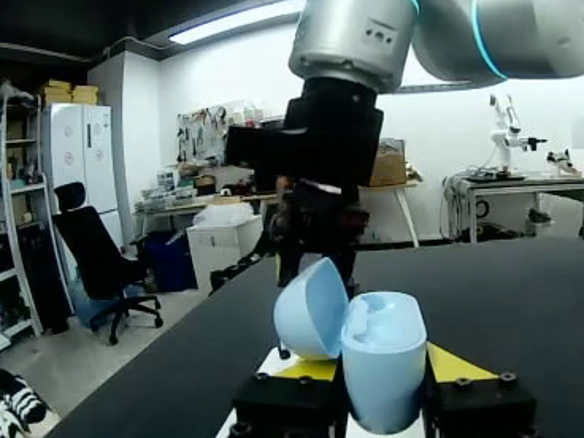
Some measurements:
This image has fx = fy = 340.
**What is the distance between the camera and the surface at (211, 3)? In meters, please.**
2.85 meters.

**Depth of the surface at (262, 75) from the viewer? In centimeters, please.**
325 centimeters.

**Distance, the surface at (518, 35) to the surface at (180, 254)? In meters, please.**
3.05 meters.

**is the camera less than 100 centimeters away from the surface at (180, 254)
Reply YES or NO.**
NO.

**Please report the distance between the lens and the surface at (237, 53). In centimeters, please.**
333 centimeters.

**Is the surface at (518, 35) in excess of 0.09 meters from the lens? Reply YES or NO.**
YES.

